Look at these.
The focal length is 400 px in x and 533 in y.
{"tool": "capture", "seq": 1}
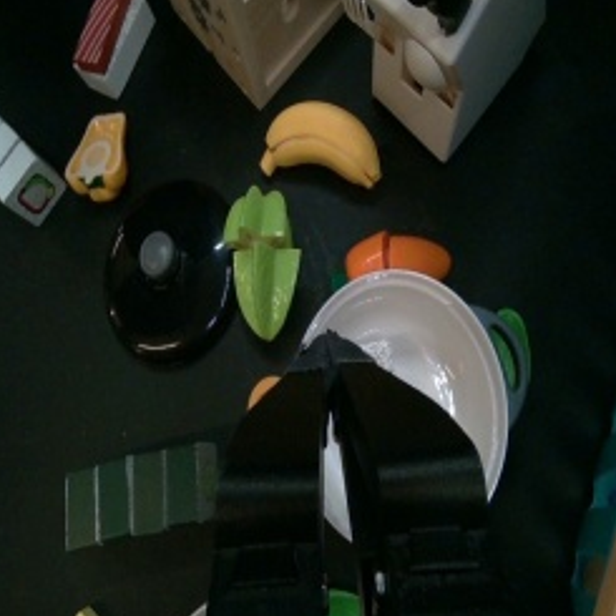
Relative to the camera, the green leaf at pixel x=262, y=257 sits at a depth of 26.0 cm.
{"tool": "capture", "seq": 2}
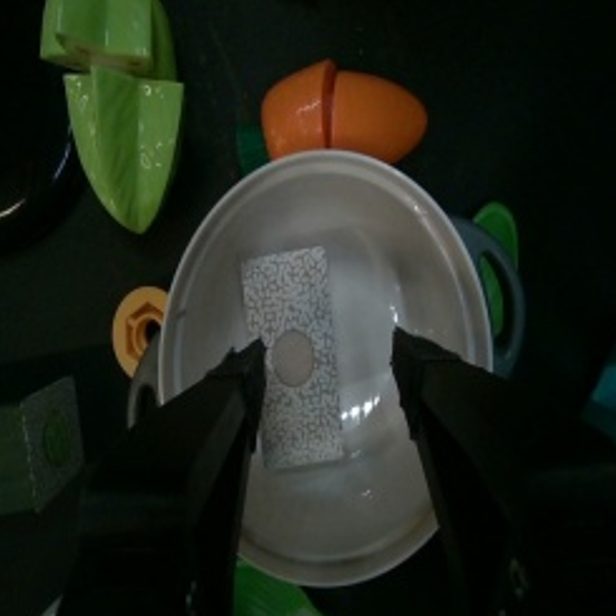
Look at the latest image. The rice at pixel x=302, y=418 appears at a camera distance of 16.3 cm.
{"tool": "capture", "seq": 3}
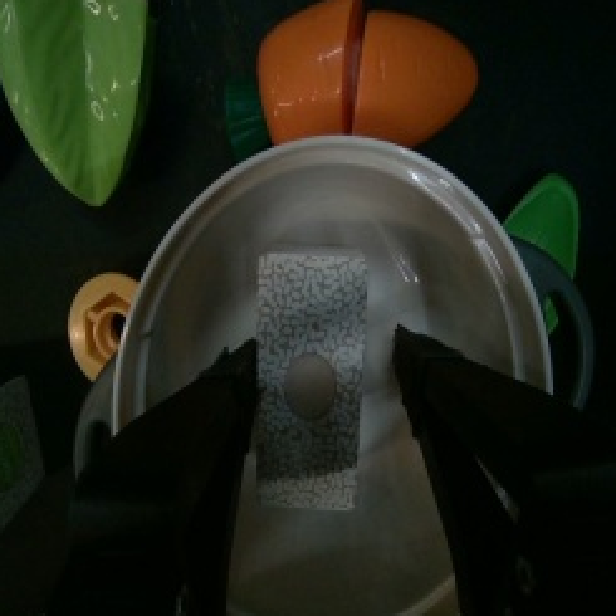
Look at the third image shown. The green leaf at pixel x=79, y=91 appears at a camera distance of 11.1 cm.
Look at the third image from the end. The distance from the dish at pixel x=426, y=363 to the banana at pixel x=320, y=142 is 14.4 cm.
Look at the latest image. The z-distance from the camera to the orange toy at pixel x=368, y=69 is 10.4 cm.
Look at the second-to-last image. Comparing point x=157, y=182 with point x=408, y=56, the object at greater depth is point x=408, y=56.
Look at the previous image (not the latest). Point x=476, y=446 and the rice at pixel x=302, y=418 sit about 8.6 cm from each other.
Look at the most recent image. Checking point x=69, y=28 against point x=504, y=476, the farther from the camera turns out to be point x=69, y=28.
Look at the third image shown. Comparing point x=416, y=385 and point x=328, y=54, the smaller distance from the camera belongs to point x=328, y=54.
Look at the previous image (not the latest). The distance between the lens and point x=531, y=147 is 18.9 cm.
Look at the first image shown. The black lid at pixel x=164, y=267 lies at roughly 28.2 cm from the camera.
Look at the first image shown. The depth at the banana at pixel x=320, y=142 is 29.6 cm.
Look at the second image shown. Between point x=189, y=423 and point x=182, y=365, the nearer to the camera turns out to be point x=189, y=423.
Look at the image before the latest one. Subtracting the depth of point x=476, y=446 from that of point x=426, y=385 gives 2.6 cm.
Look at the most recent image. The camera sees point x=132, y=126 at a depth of 11.8 cm.
